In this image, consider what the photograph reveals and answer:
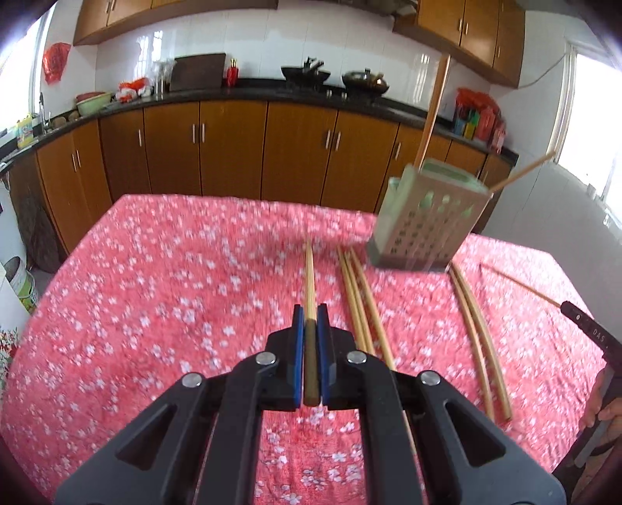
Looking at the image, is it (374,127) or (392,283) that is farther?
(374,127)

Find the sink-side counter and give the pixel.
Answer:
(69, 126)

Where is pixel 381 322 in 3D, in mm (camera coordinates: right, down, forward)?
(73, 71, 232)

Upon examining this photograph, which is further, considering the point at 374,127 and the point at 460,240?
the point at 374,127

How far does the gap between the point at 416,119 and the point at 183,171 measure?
1489mm

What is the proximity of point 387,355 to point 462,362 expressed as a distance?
98 mm

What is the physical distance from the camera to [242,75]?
4.271ft

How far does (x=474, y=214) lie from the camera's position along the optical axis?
249mm

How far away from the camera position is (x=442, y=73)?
0.123 metres

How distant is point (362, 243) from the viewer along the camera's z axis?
34.0 centimetres

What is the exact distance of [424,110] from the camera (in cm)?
155.5

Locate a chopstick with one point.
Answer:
(310, 279)

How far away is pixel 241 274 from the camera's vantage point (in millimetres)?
259

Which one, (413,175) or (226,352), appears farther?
(413,175)

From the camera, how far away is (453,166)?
133.4 centimetres

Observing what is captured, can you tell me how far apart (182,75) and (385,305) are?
1.902 m

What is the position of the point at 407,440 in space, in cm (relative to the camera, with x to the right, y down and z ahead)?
(2.4, 4.6, 4.2)

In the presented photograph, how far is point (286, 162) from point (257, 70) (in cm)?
81.6

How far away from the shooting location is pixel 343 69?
1.342 m
